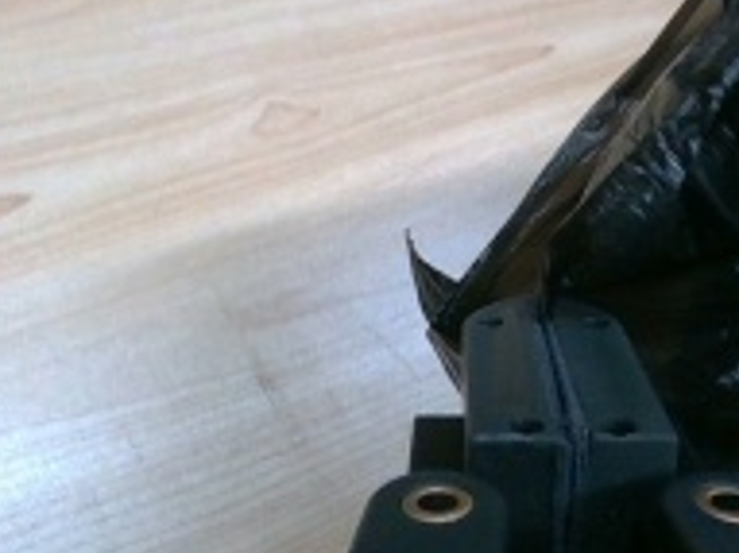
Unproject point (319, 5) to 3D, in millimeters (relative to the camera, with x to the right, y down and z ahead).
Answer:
(-15, -87, 283)

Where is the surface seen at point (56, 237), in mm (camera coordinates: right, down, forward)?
(-78, -9, 222)

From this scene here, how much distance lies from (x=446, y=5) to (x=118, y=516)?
199 mm

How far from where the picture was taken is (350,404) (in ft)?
0.696

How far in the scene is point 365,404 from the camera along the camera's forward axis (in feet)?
0.699

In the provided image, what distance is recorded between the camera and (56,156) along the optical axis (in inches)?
9.26

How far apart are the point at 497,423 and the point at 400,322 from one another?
144mm

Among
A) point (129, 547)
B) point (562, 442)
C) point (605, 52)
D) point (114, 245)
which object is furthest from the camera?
point (605, 52)

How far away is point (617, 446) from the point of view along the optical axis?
3.08 inches

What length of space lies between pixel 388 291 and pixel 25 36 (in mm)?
127

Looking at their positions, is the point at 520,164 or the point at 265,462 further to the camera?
the point at 520,164

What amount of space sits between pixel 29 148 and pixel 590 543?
20.0 centimetres

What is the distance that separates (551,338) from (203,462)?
118 millimetres

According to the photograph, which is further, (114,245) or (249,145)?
(249,145)

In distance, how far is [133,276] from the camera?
22.1 cm

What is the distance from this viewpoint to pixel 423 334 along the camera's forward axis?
0.742 feet

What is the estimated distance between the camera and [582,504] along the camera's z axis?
0.079 meters

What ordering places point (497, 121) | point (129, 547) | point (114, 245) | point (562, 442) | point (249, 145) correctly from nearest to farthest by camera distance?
point (562, 442) → point (129, 547) → point (114, 245) → point (249, 145) → point (497, 121)

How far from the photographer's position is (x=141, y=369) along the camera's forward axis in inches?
8.17

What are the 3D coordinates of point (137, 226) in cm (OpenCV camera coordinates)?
(-6.0, -1.3, 22.8)

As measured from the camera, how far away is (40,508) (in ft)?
0.614

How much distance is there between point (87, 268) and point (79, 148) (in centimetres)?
3.8

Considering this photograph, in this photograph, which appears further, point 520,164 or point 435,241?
point 520,164
